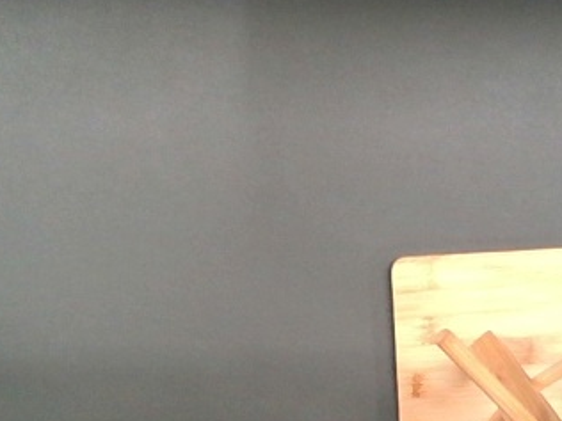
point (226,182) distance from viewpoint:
58 cm.
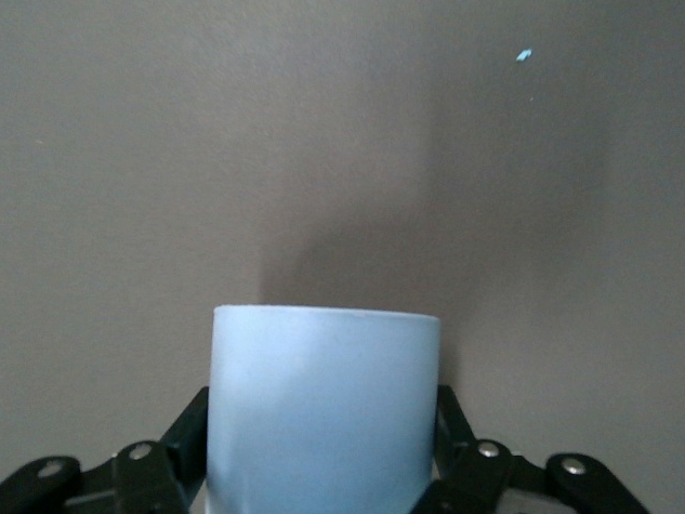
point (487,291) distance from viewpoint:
19 cm.
